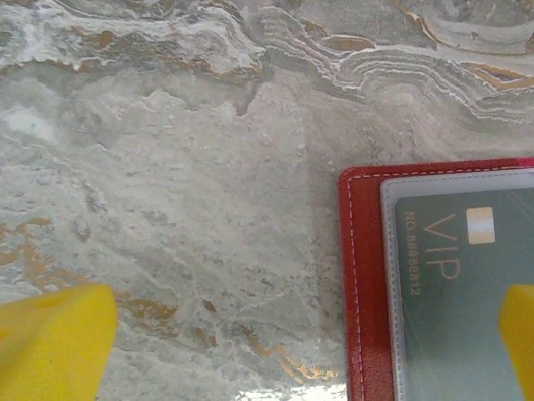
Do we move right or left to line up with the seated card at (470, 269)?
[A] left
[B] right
[B] right
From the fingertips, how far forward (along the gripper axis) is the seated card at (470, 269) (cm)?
2.5 cm.
